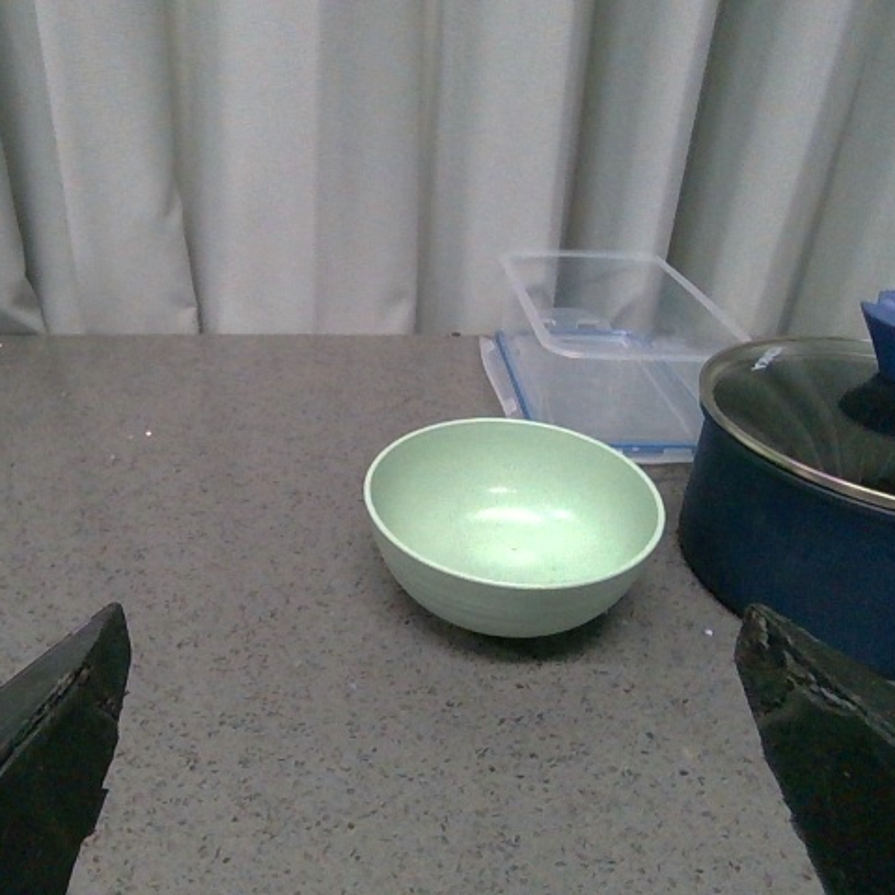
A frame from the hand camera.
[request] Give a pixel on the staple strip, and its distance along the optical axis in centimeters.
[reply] I can't find the staple strip in this picture.
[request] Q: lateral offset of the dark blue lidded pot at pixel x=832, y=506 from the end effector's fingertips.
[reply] 18.5 centimeters right
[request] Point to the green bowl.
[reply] x=515, y=524
